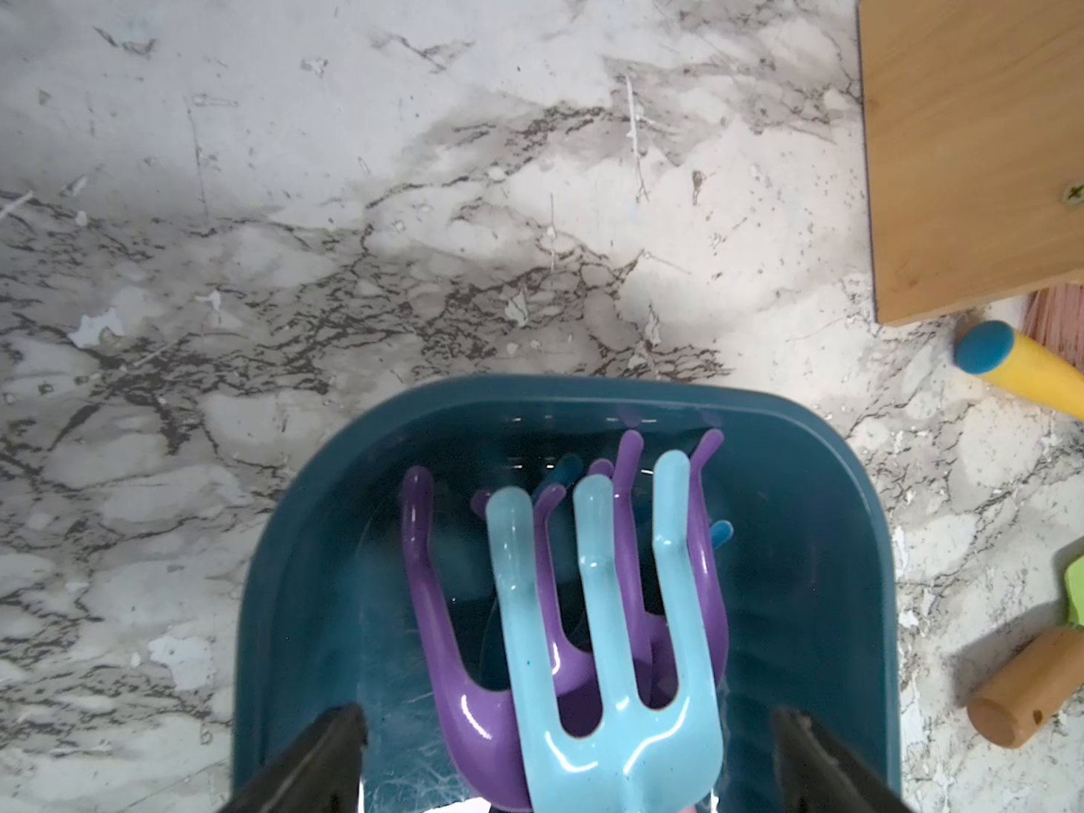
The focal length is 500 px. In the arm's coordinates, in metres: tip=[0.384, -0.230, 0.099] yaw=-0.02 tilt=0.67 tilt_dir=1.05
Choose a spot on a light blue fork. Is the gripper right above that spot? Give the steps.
Light blue fork: at (604, 690)
Going straight down, the gripper lands at: (520, 681)
Offset right in the picture: about 0.021 m
Offset up in the picture: about -0.003 m
Picture right, in the arm's axes = (cos(yaw), sin(yaw)) = (cos(-0.02), sin(-0.02)) = (1.000, -0.020)
Picture up, in the arm's axes = (-sin(yaw), cos(yaw)) = (0.020, 1.000)
Move = offset right * picture right + offset up * picture up = 0.021 * (1.000, -0.020) + (-0.003) * (0.020, 1.000) = (0.021, -0.003) m
Target = tip + move = (0.384, -0.230) + (0.021, -0.003) = (0.405, -0.233) m
Length of the move = sqrt(0.021^2 + (-0.003)^2) = 0.021 m
Lined up (within 0.02 m)? 0.021 >= 0.02, so no
